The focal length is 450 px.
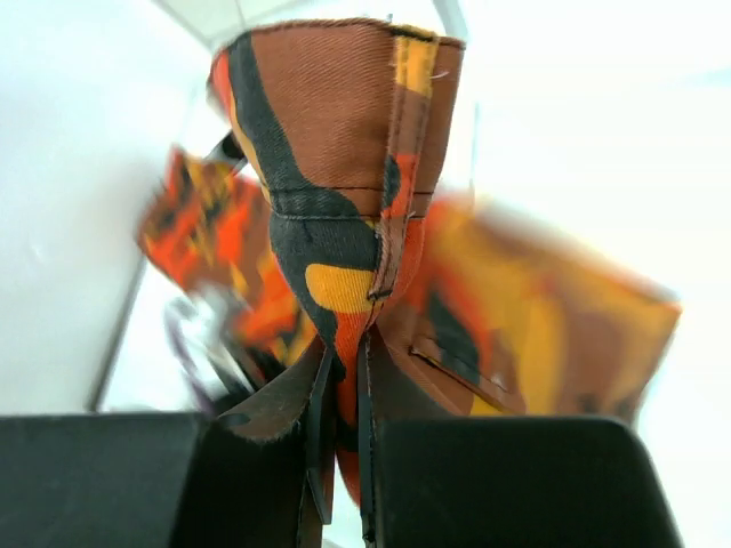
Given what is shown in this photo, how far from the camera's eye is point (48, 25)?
0.629 meters

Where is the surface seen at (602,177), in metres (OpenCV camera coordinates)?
(0.206, -0.088, 0.394)

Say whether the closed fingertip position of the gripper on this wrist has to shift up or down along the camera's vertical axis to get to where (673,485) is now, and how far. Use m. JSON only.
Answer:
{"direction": "down", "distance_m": 0.124}

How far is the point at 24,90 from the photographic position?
0.613 metres

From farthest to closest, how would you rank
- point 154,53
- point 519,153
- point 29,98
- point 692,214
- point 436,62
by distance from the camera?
point 154,53, point 29,98, point 519,153, point 692,214, point 436,62

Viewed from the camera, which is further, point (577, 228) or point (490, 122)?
point (490, 122)

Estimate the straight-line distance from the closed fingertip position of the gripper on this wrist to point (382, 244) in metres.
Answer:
0.050

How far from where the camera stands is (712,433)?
11.97 inches

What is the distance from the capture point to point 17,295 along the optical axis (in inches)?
24.71

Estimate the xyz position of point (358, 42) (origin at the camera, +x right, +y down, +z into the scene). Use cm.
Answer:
(-0.2, -5.1, 9.7)

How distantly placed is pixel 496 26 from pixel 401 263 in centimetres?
49.6

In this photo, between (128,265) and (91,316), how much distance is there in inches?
3.93

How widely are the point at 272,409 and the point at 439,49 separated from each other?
0.085 metres

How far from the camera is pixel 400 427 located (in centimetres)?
3.5

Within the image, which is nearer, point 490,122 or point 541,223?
point 541,223

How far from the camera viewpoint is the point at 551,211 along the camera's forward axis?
1.345ft

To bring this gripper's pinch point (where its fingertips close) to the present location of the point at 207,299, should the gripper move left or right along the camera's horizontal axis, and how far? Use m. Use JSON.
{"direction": "left", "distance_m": 0.115}

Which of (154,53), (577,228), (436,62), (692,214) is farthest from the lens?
(154,53)

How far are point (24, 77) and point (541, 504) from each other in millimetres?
810

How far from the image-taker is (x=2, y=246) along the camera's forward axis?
0.608 m

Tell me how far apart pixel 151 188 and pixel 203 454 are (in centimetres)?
83.9

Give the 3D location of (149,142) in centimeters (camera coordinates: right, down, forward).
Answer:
(-37.2, -23.0, 76.0)

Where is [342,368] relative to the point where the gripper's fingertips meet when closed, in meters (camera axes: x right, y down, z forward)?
(-0.001, 0.003, -0.041)

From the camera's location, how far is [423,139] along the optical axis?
107 mm

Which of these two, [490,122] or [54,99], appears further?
[54,99]

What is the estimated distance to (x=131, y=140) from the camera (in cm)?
73.7

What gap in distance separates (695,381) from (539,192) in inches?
7.85
